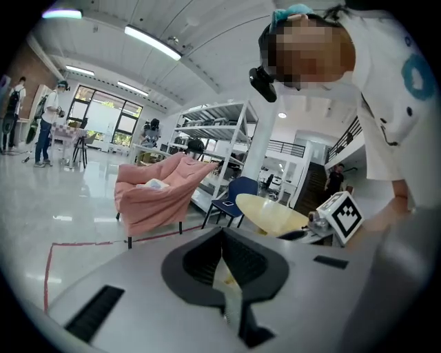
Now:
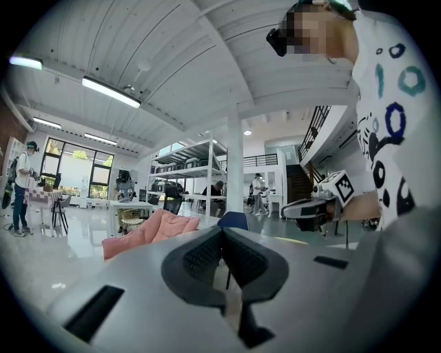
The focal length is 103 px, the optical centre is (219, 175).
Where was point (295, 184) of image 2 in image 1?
[312, 182]
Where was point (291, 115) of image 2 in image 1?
[331, 113]
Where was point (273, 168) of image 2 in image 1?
[297, 160]
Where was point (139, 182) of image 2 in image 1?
[163, 136]
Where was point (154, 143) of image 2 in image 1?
[185, 100]
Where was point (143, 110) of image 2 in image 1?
[182, 64]
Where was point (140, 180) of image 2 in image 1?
[164, 134]
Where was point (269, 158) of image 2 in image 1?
[296, 149]
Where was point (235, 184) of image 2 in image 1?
[256, 154]
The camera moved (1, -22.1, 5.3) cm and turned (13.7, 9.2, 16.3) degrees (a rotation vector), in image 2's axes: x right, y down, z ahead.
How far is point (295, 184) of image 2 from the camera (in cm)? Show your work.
In image 1: (312, 182)
Lens distortion: too large to triangulate
Depth ~ 410.0 cm
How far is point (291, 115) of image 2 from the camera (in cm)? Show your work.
In image 1: (331, 113)
Lens distortion: too large to triangulate
Depth ~ 544.3 cm
